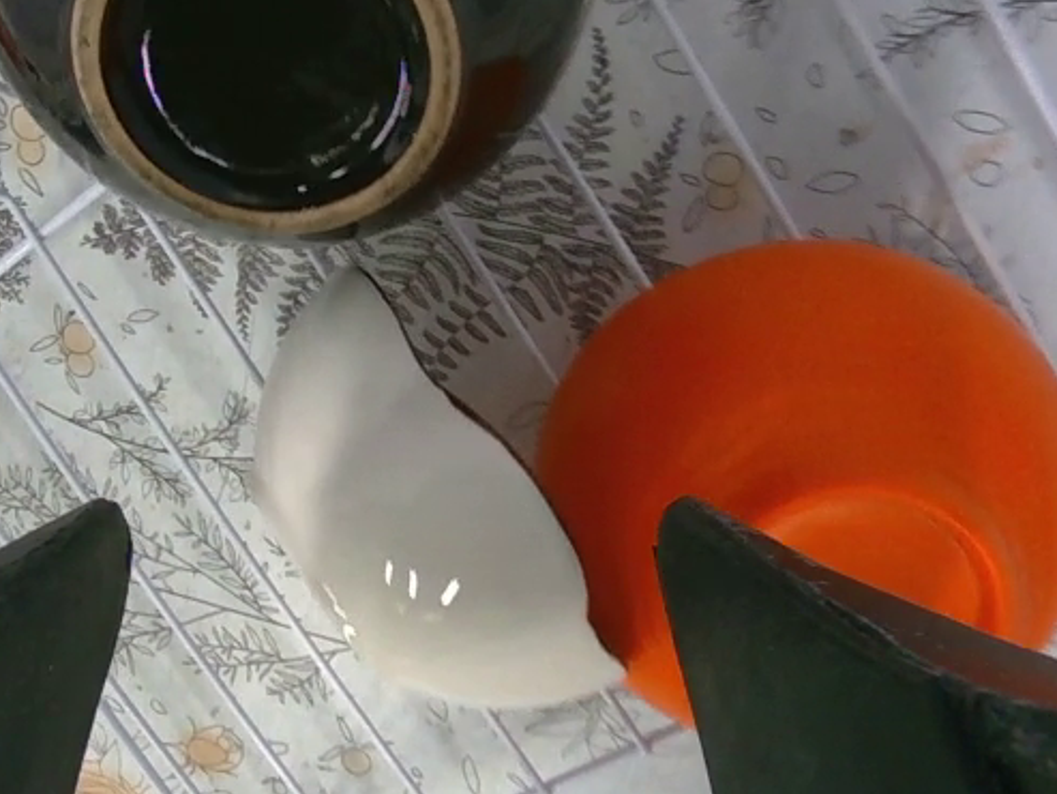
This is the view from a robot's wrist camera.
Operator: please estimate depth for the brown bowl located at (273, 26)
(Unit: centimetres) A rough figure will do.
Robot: approx. 12 centimetres
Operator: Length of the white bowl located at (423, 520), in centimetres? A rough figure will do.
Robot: approx. 9 centimetres
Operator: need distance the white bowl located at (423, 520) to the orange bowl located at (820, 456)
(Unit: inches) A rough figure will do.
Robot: approx. 3 inches
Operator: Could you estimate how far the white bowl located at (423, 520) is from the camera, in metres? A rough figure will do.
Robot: approx. 0.16 metres
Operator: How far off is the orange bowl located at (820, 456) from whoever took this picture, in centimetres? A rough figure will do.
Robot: approx. 15 centimetres
